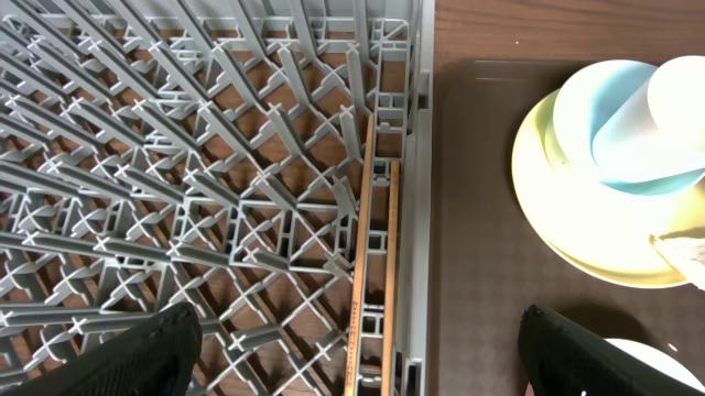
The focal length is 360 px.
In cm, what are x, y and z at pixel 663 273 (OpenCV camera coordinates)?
(24.7, 6.0, 28.4)

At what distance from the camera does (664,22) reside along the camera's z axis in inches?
14.12

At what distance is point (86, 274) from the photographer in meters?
0.318

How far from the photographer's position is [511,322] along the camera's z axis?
0.291m

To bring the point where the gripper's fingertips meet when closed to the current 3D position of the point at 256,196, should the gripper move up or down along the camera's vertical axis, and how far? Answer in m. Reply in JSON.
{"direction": "up", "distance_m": 0.036}

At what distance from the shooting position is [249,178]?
13.49 inches

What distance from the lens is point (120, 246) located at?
0.254m

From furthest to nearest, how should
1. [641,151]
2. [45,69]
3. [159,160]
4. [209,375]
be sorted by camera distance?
[45,69] > [159,160] > [209,375] > [641,151]

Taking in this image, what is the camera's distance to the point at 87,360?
0.064 metres

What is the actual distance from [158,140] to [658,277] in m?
0.457

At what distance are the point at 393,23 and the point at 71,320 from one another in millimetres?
394

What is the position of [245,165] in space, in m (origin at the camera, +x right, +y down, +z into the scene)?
(-0.107, -0.032, 0.347)

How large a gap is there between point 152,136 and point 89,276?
0.462ft

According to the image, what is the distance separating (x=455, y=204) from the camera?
12.70 inches

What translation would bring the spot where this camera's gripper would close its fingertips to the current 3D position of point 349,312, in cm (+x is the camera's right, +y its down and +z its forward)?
(-0.4, 6.3, 20.7)

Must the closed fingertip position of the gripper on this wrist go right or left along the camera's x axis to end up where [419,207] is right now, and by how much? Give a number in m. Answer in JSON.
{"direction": "right", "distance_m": 0.041}

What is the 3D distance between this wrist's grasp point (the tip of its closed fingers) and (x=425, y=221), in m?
0.135

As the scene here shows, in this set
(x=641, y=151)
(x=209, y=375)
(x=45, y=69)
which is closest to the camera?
(x=641, y=151)

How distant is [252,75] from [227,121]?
0.348ft

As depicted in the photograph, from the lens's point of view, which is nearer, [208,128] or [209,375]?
[209,375]

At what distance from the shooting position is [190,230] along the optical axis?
314 millimetres

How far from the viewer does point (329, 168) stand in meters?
0.329

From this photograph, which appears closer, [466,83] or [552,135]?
[552,135]

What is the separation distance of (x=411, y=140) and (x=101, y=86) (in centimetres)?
32.4

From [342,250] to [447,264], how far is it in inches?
3.62

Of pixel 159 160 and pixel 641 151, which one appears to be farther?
pixel 159 160

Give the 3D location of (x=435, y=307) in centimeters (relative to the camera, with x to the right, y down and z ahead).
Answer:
(6.7, 9.1, 29.8)
